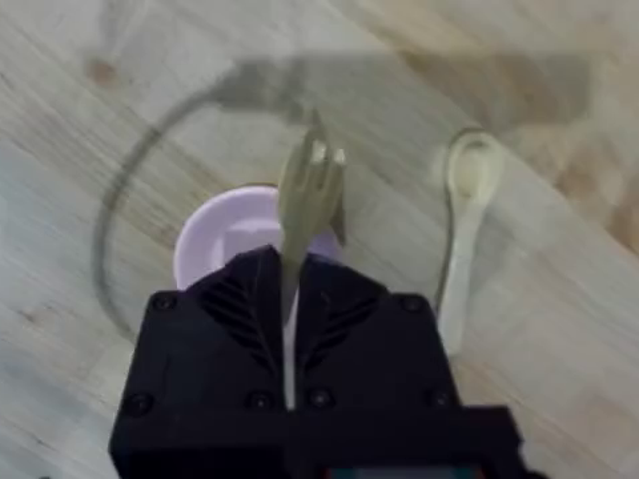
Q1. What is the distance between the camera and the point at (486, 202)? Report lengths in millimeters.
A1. 234 millimeters

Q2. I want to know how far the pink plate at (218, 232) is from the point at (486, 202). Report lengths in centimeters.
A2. 13 centimeters

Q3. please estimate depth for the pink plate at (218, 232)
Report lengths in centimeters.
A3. 23 centimeters

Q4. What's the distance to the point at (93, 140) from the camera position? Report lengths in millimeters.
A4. 218 millimeters

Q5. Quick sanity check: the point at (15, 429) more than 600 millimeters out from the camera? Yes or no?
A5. no

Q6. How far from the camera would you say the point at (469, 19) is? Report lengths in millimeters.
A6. 215 millimeters

